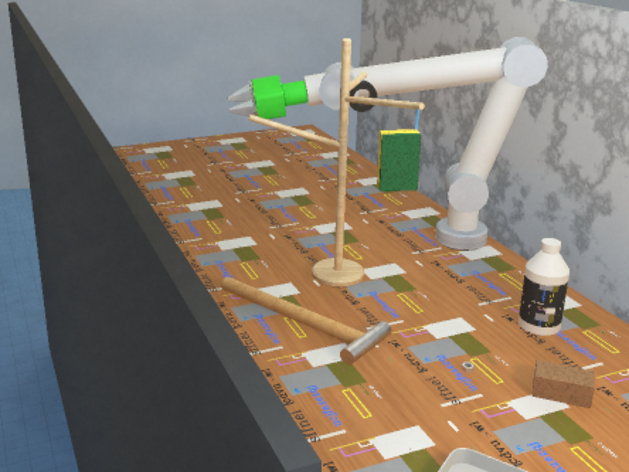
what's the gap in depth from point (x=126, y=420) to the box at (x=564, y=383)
The box at (x=564, y=383) sits 0.22 m further back.
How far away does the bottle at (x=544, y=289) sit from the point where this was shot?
The camera is 1.30 m from the bottle at (x=544, y=289).
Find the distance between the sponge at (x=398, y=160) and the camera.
Depth: 1.23 m.
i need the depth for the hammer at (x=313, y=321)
Roughly 1.31 m.
